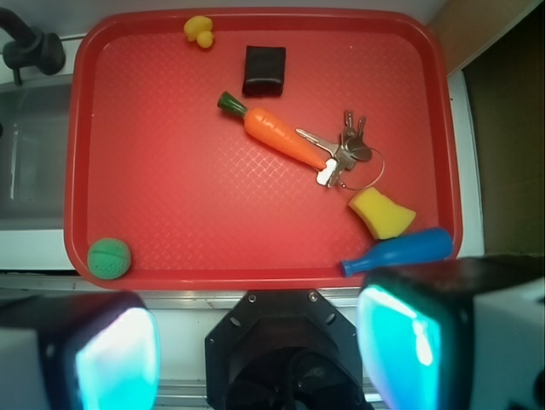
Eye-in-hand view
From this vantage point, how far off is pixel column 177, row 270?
30.6 centimeters
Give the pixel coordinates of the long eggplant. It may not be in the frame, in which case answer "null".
null
